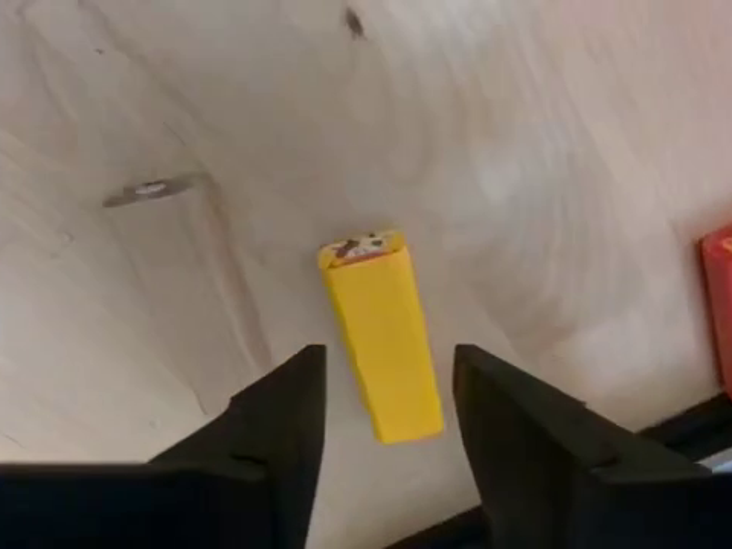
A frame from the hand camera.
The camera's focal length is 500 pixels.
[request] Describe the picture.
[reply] Two black gripper fingers sit on either side of a yellow block on a pale wooden surface, with a pale beige block to the left and part of a red object at the right edge.
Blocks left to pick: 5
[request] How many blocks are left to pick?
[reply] 5 blocks
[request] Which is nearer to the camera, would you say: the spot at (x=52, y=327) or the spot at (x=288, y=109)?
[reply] the spot at (x=288, y=109)
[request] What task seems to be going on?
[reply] The gripper seems to be lining up to pick up a yellow block.
